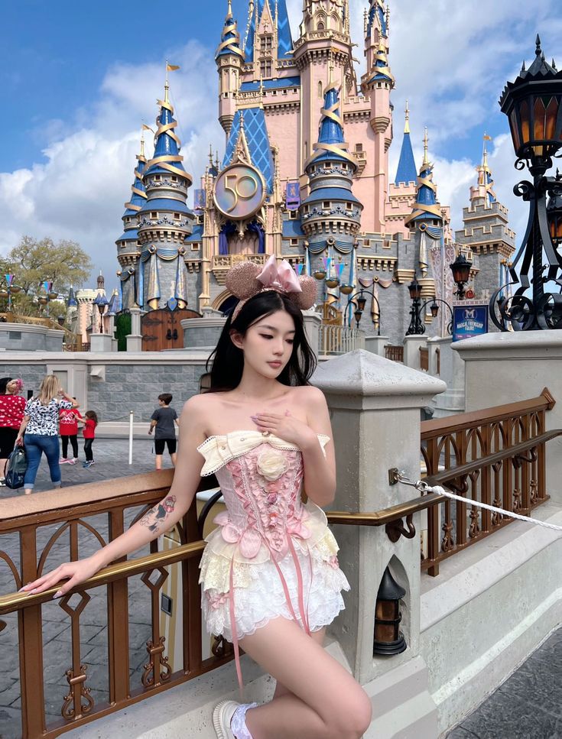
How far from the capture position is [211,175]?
37.1 meters

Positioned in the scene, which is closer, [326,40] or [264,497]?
[264,497]

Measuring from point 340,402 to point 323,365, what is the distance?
19 centimetres

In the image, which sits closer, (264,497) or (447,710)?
(264,497)

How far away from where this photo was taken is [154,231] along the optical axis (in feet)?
108

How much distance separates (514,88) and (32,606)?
490 cm

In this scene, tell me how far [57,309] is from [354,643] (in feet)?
190

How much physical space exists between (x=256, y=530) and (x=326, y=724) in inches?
22.7

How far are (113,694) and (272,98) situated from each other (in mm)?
43413

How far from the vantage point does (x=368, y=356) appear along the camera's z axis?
2102mm

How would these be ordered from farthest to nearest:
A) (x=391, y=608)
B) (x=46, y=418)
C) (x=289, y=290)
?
(x=46, y=418) > (x=391, y=608) > (x=289, y=290)

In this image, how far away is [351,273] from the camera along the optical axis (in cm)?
3178

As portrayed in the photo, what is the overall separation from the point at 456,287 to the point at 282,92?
19.8 metres

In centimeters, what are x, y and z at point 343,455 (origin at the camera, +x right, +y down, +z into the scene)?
(26, 35, 212)

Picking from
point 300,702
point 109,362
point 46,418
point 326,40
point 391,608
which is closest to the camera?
point 300,702

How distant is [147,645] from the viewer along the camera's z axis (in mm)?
1799

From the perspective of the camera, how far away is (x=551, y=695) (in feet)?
8.87

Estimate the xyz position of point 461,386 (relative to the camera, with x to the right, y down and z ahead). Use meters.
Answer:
(3.78, 0.35, 10.85)

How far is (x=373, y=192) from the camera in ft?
130

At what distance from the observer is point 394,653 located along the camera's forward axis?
220cm

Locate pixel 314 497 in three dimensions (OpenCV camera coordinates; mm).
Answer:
(116, 439, 1778)

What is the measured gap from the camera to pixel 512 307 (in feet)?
15.5
